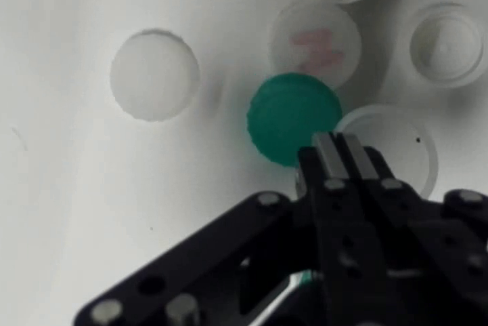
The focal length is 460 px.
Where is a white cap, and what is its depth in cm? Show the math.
Pixel: (314, 46)
Opposite edges: (272, 29), (361, 53)
Size in the image = sqrt((361 - 272)**2 + (53 - 29)**2) = 92 px
Actual size ~ 3.9 cm
Depth = focal length * actual size / size in the image = 460 * 3.9 / 92 = 19.5 cm
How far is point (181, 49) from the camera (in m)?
0.21
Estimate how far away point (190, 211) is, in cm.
22.1
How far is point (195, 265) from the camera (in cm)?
9.6
